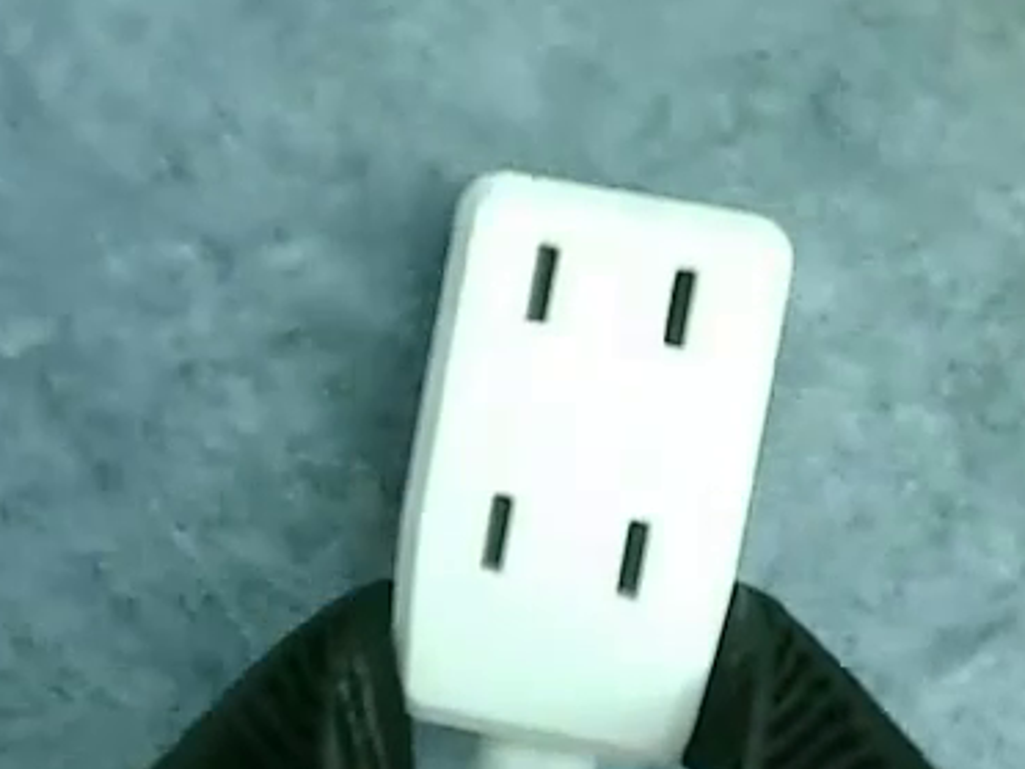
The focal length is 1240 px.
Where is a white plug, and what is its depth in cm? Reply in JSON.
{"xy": [610, 321], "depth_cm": 11.1}
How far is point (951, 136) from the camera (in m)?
0.128
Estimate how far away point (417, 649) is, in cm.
11.4
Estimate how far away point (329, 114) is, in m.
0.123
